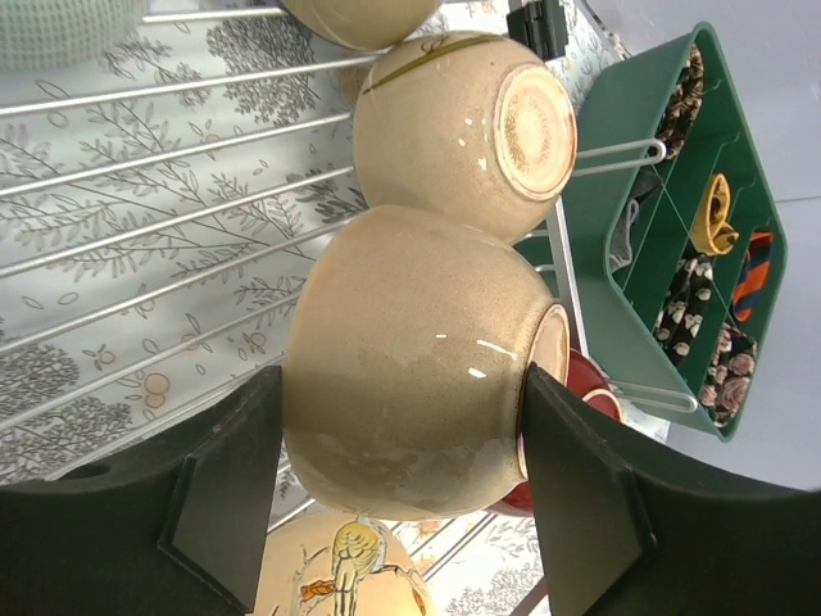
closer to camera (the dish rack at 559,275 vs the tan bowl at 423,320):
The tan bowl.
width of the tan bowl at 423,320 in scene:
68 millimeters.
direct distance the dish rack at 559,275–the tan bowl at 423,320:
207 millimeters.
